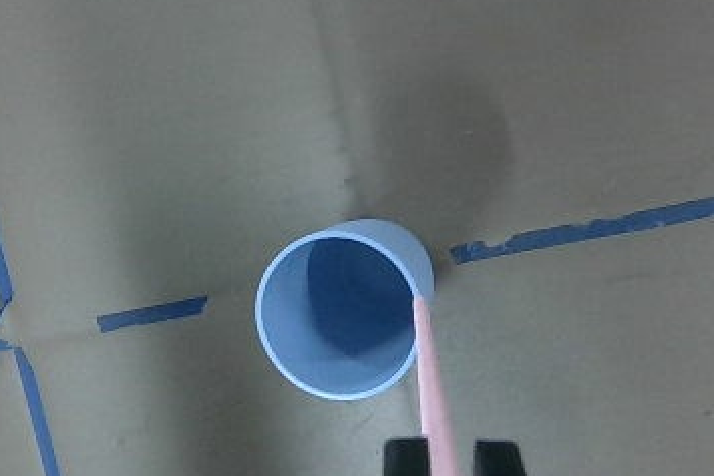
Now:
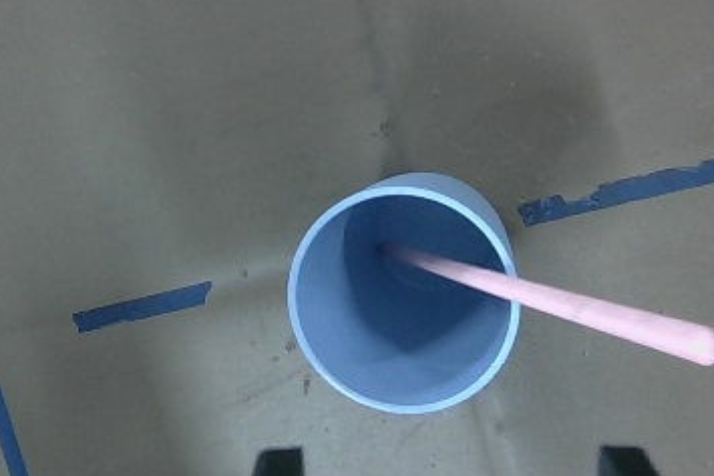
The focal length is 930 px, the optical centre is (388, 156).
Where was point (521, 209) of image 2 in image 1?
[452, 251]
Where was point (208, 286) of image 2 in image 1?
[204, 299]
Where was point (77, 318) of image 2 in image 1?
[99, 320]
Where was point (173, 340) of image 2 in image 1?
[175, 342]
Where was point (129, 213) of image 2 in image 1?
[146, 240]
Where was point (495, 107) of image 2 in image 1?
[434, 170]
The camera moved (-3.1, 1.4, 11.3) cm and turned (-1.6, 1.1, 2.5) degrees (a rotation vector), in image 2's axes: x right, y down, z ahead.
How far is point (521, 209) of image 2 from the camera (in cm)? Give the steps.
Match in image 1: (452, 251)
Lens distortion: small
With the camera's turn undone = (452, 251) rotated by (1.6, -1.1, -2.5) degrees = (437, 222)
Parallax in x = 437 - 521 = -84 px
Pixels from centre = 437 - 388 = 49 px
Depth = (focal length × move right - pixels from centre × move ahead) / parallax = (930 × (-3.1) - 49 × 11.3) / (-84) = (-2883 - 553.7) / (-84) = -3436.7 / (-84) = 40.9 cm
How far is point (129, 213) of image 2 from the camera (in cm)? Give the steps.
Match in image 1: (146, 240)
Lens distortion: small
With the camera's turn undone = (146, 240) rotated by (1.6, -1.1, -2.5) degrees = (131, 225)
Parallax in y = 225 - 213 = 12 px
Pixels from centre = 225 - 156 = 69 px
Depth = (focal length × move down - pixels from centre × move ahead) / parallax = (930 × 1.4 - 69 × 11.3) / 12 = (1302 - 779.7) / 12 = 522.3 / 12 = 43.5 cm
